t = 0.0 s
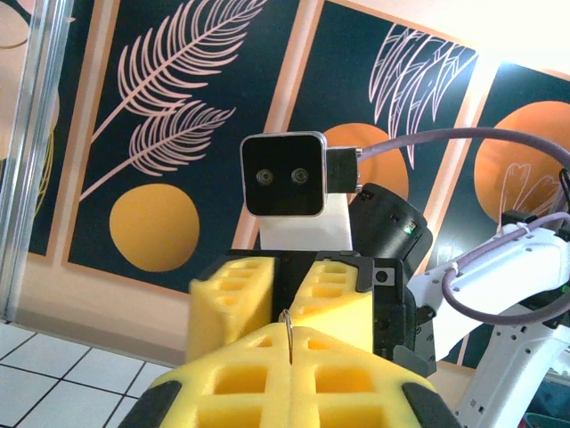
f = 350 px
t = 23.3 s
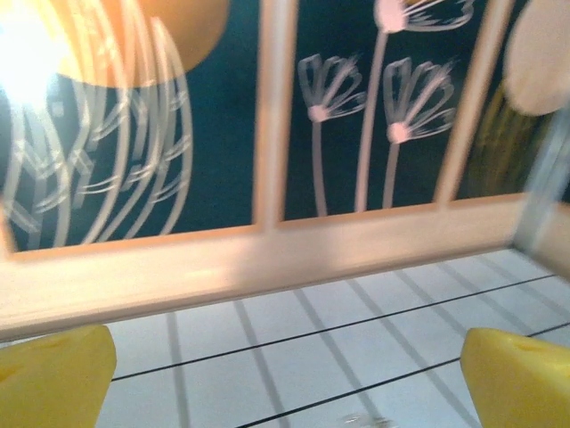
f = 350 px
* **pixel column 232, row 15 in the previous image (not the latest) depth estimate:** 0.633 m
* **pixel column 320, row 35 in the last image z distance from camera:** 0.451 m
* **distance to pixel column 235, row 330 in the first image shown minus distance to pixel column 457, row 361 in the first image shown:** -0.660 m
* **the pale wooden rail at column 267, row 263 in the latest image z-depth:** 0.573 m
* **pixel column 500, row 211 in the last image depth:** 0.743 m
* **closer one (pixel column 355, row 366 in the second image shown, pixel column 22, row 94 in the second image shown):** pixel column 22, row 94 in the second image shown
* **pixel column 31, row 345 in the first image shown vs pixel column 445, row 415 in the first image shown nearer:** pixel column 445, row 415 in the first image shown
